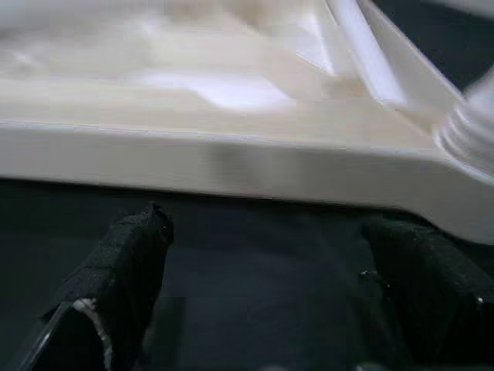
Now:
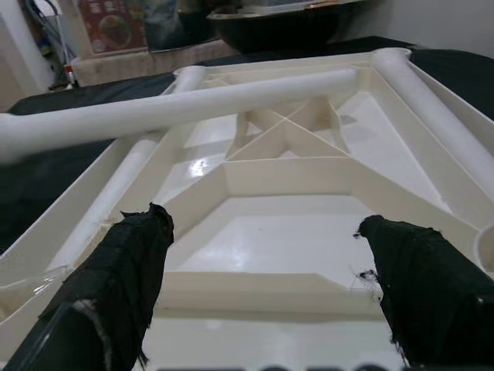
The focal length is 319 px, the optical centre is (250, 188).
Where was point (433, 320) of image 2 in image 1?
on the gripper
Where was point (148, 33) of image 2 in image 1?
out of view
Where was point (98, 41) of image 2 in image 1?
out of view
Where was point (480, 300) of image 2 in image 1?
on the gripper
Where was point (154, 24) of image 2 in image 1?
out of view
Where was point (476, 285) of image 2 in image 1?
on the gripper
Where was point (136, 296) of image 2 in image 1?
on the gripper
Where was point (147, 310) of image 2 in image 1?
on the gripper
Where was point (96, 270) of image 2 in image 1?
on the gripper
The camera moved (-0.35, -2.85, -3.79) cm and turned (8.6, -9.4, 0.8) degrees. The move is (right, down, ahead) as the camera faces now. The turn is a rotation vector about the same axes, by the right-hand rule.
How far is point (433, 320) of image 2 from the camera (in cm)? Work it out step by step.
In image 1: it moves with the camera, so can't triangulate
Depth: about 6.9 cm
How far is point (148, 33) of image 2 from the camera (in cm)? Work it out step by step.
In image 1: out of view, so can't triangulate
Depth: about 92.2 cm
